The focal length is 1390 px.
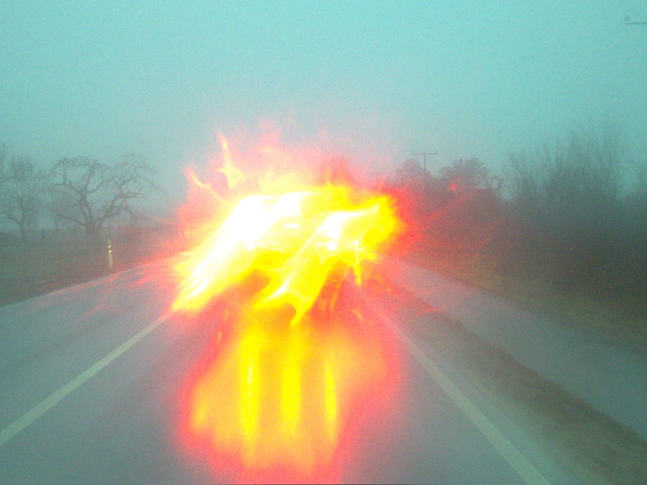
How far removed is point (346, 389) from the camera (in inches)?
859

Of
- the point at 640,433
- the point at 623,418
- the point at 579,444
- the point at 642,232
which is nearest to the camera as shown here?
the point at 579,444

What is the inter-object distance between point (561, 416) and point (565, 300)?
17.9 m

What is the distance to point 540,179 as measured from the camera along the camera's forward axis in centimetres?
3833

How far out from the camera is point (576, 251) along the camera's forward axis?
107 feet

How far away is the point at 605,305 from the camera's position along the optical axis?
26055mm

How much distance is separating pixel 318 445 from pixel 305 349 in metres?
1.49

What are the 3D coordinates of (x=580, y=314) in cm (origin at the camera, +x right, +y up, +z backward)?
(456, -127, -2461)

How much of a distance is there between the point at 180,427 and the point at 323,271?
38.8ft

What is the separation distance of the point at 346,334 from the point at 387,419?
11122 millimetres

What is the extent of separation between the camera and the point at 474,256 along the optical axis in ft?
160

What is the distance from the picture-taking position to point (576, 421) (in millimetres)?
11401

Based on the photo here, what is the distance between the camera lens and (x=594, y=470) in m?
9.04

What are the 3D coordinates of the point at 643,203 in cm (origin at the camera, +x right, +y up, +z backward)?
(614, 73, -2660)

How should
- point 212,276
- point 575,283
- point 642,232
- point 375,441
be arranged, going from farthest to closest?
point 575,283
point 642,232
point 212,276
point 375,441

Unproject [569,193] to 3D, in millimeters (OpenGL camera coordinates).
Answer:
(6694, 1334, -37804)

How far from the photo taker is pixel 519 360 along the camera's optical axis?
646 inches

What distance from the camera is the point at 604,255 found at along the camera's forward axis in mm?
29372

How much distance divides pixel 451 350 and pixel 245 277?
5282 mm

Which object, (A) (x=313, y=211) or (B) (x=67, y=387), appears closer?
(B) (x=67, y=387)

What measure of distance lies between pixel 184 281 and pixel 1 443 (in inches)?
490

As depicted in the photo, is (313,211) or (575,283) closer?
(313,211)

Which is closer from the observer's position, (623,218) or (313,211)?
(313,211)
